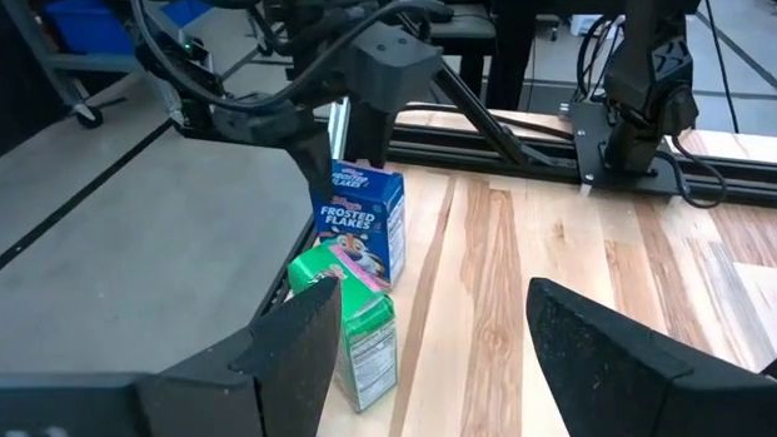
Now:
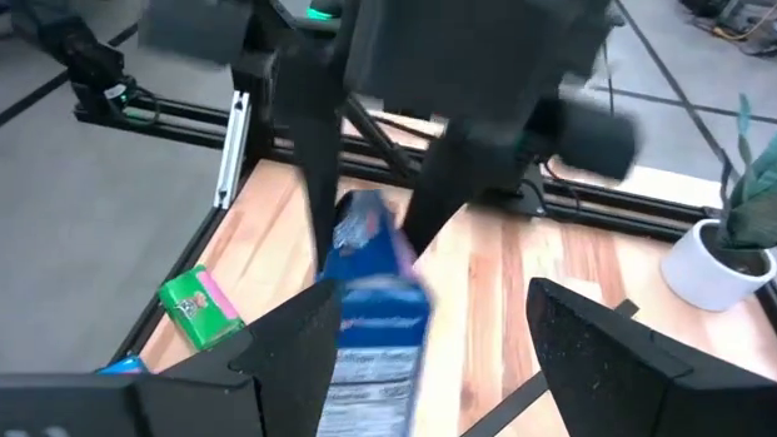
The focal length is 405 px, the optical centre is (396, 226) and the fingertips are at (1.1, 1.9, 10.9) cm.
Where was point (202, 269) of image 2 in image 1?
[332, 243]
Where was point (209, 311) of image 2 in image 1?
[350, 283]
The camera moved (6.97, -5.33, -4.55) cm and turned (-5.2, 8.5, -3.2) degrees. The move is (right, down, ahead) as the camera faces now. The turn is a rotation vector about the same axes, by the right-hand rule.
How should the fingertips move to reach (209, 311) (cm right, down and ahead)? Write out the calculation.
In image 1: (350, 283)
Lens distortion: small
Corrected for the turn = (350, 283) rotated by (5.2, -8.5, 3.2) degrees = (286, 243)
Disparity in x = 286 - 209 = 77 px
Pixels from centre = 286 - 396 = -110 px
Depth = (focal length × move right - pixels from centre × move ahead) / disparity = (405 × 6.97 - (-110) × (-4.55)) / 77 = (2822.85 - 500.5) / 77 = 2322.35 / 77 = 30.2 cm
Right of the camera = (x - centre x) × depth / focal length = (209 - 396) × 30.2 / 405 = -13.9 cm
Down from the camera = (y - centre y) × depth / focal length = (311 - 226) × 30.2 / 405 = 6.3 cm
From the fingertips = (right, down, depth) - fingertips = (-13.9, 6.3, 30.2) - (1.1, 1.9, 10.9) = (-15.0, 4.4, 19.3) cm
Would the fingertips close on that exact spot? no
